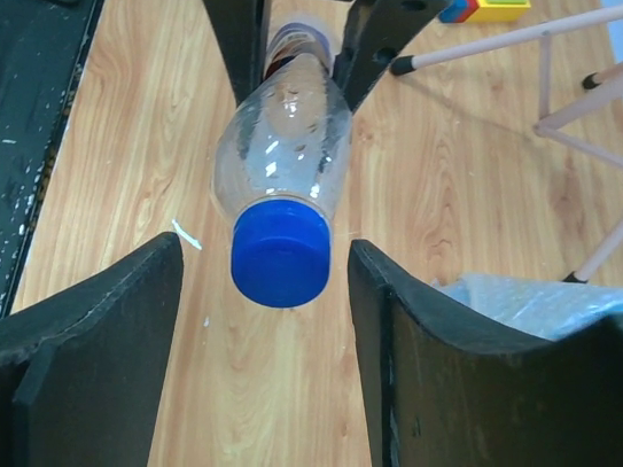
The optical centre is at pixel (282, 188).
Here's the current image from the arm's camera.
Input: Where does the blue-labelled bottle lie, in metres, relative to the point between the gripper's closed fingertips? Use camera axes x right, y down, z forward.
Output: 0.006, -0.031, 0.011
